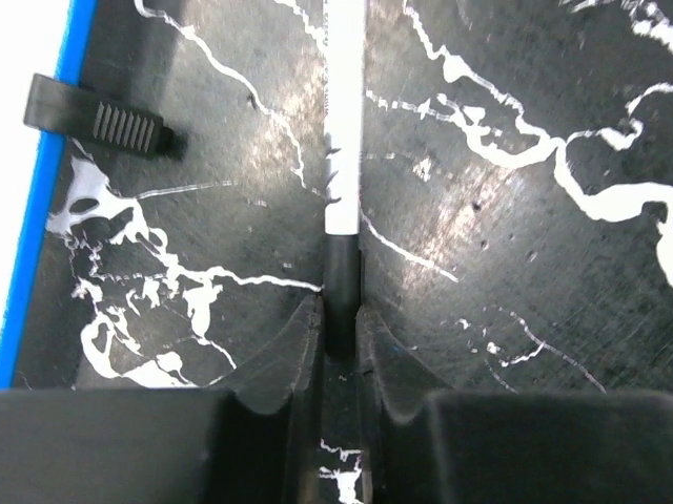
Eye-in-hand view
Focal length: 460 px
Operator: I'm trying to tell which is farther from the camera, the spot at pixel (635,384) or the spot at pixel (308,437). Answer in a sentence.
Robot: The spot at pixel (635,384) is the farther one.
Operator: At what distance from the camera does the spot at pixel (415,90) appear? Use inches. Tell me briefly.
Robot: Looks like 5.6in.
Operator: How far away from the viewer does the spot at pixel (616,151) sit? Use inches. Answer in a sentence.
Robot: It's roughly 5.7in from the lens.
Operator: From where this photo was taken, how far away is the spot at pixel (264,429)? Use inches. Tell me briefly.
Robot: Close to 1.8in.
Operator: Looking at this photo, what's the depth of the spot at pixel (634,324)? Use inches. Tell me briefly.
Robot: About 6.0in from the camera.
Operator: For this image, is the spot at pixel (60,343) less than 3.3in away from the camera?
Robot: no
Operator: what is distance between the spot at pixel (634,324) and the spot at pixel (308,437)
Use inches. Tell me briefly.
Robot: Roughly 5.0in.
